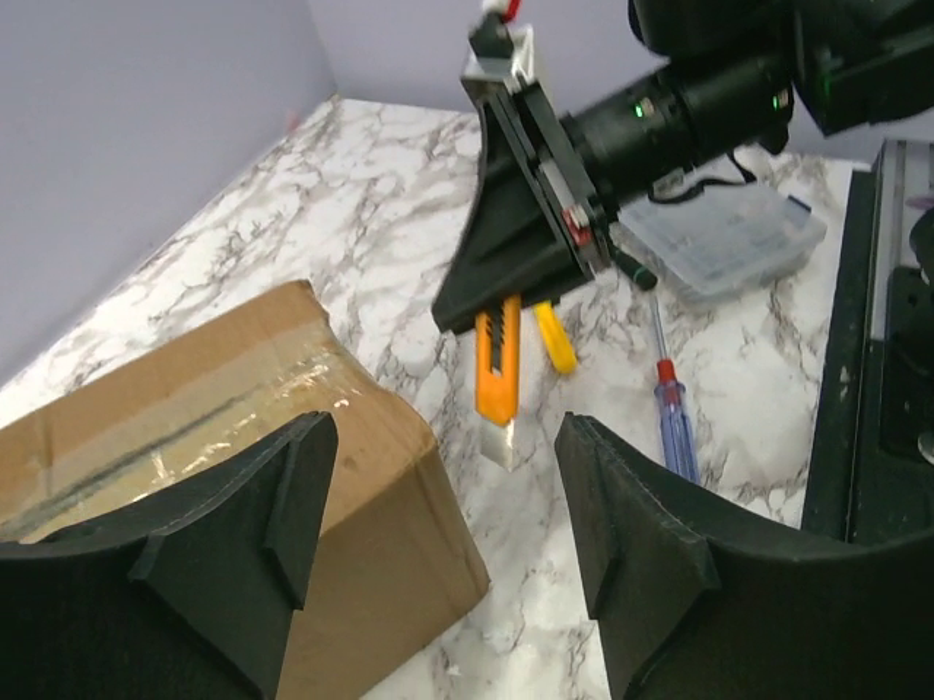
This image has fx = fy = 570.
Relative to the blue-handled screwdriver at [669, 390], is steering to the right a move toward or away from it? -> toward
From the camera's view, to sweep the blue-handled screwdriver at [669, 390] away from the gripper, do you sweep to the left? -> no
